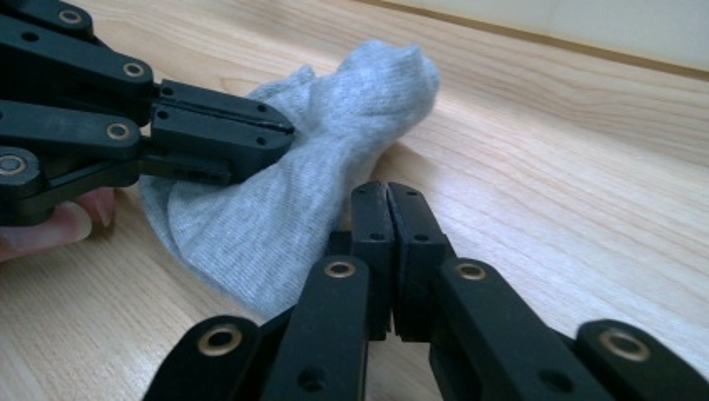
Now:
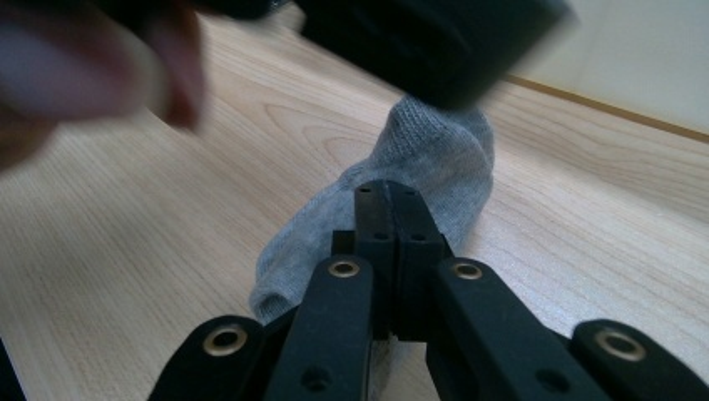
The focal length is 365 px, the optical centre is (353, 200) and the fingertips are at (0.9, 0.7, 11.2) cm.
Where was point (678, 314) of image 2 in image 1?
[660, 260]
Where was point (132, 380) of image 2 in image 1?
[106, 386]
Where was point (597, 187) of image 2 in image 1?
[575, 135]
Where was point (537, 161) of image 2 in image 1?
[512, 113]
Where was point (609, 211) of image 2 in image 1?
[588, 159]
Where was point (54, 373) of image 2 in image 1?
[20, 388]
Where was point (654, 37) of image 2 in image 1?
out of view
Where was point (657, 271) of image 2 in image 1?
[639, 218]
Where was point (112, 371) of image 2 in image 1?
[83, 380]
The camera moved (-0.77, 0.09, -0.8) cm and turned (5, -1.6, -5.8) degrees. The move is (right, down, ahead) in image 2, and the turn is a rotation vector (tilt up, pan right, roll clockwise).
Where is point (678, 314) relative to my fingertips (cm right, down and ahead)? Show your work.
In image 1: (660, 260)
Lens distortion: small
With the camera's turn undone = (660, 260) rotated by (-5, 1.6, 5.8) degrees = (675, 328)
Shift in y = 328 - 314 = 14 px
Pixels from centre = 328 - 200 = 128 px
Depth = (focal length × move down - pixels from centre × move ahead) / shift = (365 × 0.09 - 128 × (-0.8)) / 14 = (32.85 - (-102.4)) / 14 = 135.25 / 14 = 9.7 cm
Right of the camera = (x - centre x) × depth / focal length = (678 - 353) × 9.7 / 365 = 8.6 cm
Down from the camera = (y - centre y) × depth / focal length = (314 - 200) × 9.7 / 365 = 3.0 cm
From the fingertips = (right, down, depth) - fingertips = (8.6, 3.0, 9.7) - (0.9, 0.7, 11.2) = (7.7, 2.3, -1.5) cm
Between the fingers? no
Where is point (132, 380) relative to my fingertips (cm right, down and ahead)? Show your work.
In image 1: (106, 386)
Lens distortion: small
With the camera's turn undone = (106, 386) rotated by (-5, 1.6, 5.8) degrees = (90, 397)
Shift in x = 90 - 132 = -42 px
Pixels from centre = 90 - 353 = -263 px
Depth = (focal length × move right - pixels from centre × move ahead) / shift = (365 × (-0.77) - (-263) × (-0.8)) / (-42) = (-281.05 - 210.4) / (-42) = -491.45 / (-42) = 11.7 cm
Right of the camera = (x - centre x) × depth / focal length = (132 - 353) × 11.7 / 365 = -7.1 cm
Down from the camera = (y - centre y) × depth / focal length = (380 - 200) × 11.7 / 365 = 5.8 cm
From the fingertips = (right, down, depth) - fingertips = (-7.1, 5.8, 11.7) - (0.9, 0.7, 11.2) = (-8.0, 5.1, 0.5) cm
Between the fingers? no
